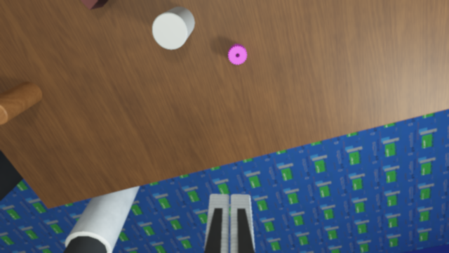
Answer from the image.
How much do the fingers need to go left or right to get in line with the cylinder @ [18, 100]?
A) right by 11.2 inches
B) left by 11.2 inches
B) left by 11.2 inches
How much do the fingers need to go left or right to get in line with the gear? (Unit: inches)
Right by 0.4 inches
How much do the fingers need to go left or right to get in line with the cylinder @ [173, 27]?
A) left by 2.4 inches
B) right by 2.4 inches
A) left by 2.4 inches
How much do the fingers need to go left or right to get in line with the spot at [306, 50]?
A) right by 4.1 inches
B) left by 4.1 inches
A) right by 4.1 inches
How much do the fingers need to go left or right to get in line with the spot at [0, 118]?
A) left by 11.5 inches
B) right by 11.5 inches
A) left by 11.5 inches
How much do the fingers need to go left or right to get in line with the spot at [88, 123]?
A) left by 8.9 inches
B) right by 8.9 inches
A) left by 8.9 inches
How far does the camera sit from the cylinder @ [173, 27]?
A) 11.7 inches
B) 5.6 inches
A) 11.7 inches
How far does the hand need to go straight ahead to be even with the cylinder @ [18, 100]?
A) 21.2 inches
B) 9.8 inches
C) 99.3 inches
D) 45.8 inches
B) 9.8 inches
